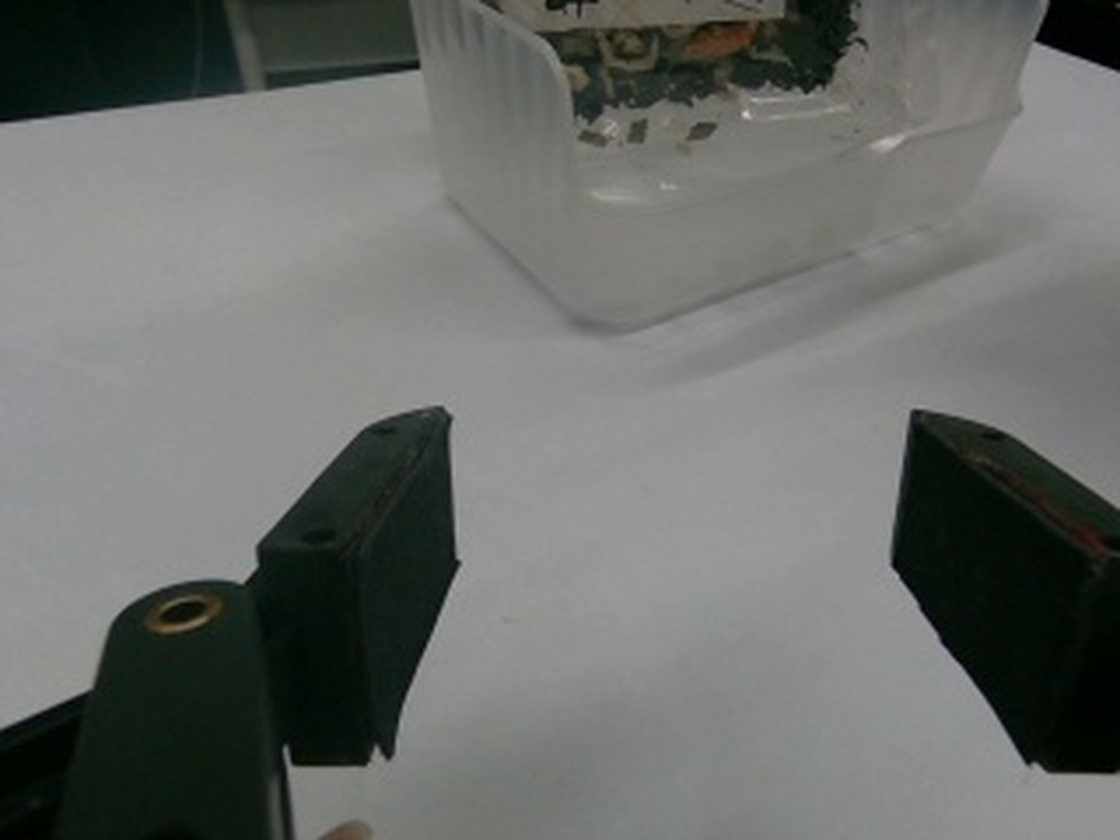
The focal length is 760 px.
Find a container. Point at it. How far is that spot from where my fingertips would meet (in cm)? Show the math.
Where the fingertips would meet: at (667, 471), depth ≈ 11.4 cm
Container: at (649, 218), depth ≈ 23.2 cm
Forward = object depth − fingertip depth = 23.2 − 11.4 = 11.8 cm
Right of the fingertips ≈ 0.5 cm
Down from the fingertips ≈ -6.9 cm
Distance = √(forward² + right² + down²) = √(11.8² + 0.5² + (-6.9)²) = 13.7 cm
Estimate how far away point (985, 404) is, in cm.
25.9
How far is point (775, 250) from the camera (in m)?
0.281
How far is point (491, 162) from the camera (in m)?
0.265
